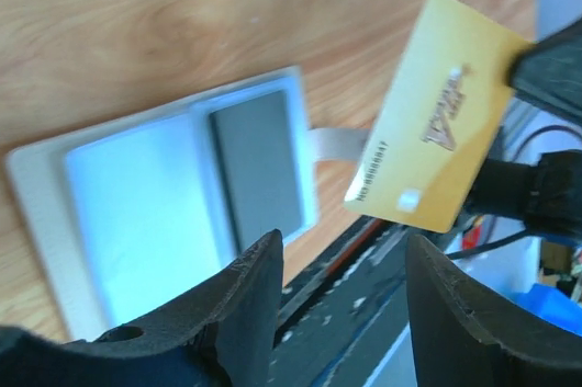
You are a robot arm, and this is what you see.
Determine the length of the yellow-gold card. (Unit: metres) 0.083m
